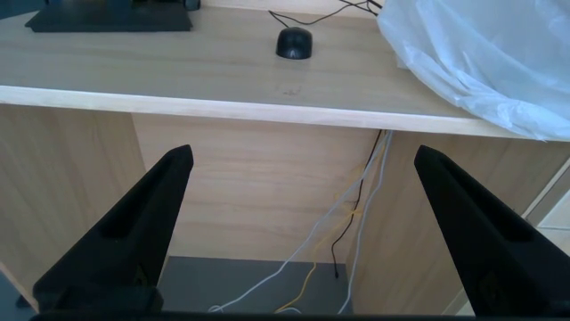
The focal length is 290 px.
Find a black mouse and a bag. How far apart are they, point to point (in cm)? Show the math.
Black mouse: at (296, 37), depth ≈ 37.8 cm
Bag: at (484, 48), depth ≈ 26.8 cm
Gap in the image plane ≈ 18.6 cm
Depth gap = 37.8 - 26.8 = 11.0 cm
Distance = sqrt(gap in the image plane^2 + depth gap^2) = sqrt(18.6^2 + 11.0^2) = 21.6 cm
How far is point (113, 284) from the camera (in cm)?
6.7
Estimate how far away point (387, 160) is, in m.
0.812
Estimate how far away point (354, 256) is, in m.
1.054
